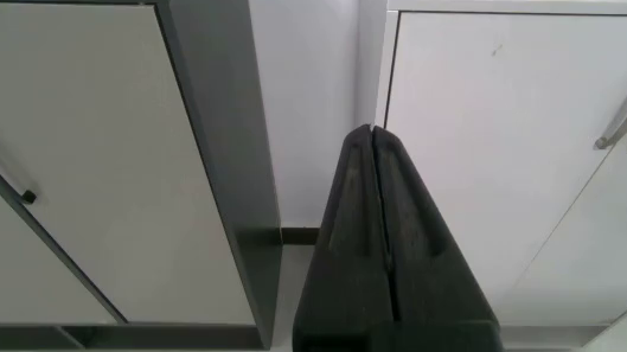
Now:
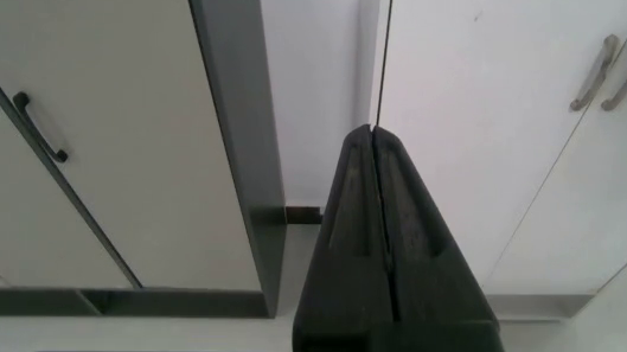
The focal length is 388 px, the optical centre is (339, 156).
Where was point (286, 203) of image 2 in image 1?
[281, 224]
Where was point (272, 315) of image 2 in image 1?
[266, 347]
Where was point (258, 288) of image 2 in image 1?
[251, 321]
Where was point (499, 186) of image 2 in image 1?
[512, 224]
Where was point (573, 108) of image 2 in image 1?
[598, 146]
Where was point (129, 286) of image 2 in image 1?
[114, 321]
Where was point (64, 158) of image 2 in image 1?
[32, 199]
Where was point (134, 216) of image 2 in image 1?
[114, 255]
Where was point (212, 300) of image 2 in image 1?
[204, 331]
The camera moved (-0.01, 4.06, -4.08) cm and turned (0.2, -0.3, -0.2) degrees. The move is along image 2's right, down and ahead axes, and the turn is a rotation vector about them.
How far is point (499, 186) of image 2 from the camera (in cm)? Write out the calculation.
Match in image 1: (512, 224)
Lens distortion: small
Corrected for the turn = (512, 224) rotated by (-0.2, 0.3, 0.2) degrees = (514, 226)
Disparity in y = 226 - 186 = 40 px
Pixels from centre = 226 - 156 = 70 px
Depth = (focal length * move down - pixels from centre * move ahead) / disparity = (388 * 4.06 - 70 * (-4.08)) / 40 = (1575.28 - (-285.6)) / 40 = 1860.88 / 40 = 46.5 cm
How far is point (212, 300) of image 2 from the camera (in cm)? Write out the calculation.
Match in image 1: (204, 331)
Lens distortion: small
Corrected for the turn = (204, 331) rotated by (-0.2, 0.3, 0.2) degrees = (205, 332)
Disparity in y = 332 - 300 = 32 px
Pixels from centre = 332 - 156 = 176 px
Depth = (focal length * move down - pixels from centre * move ahead) / disparity = (388 * 4.06 - 176 * (-4.08)) / 32 = (1575.28 - (-718.08)) / 32 = 2293.36 / 32 = 71.7 cm
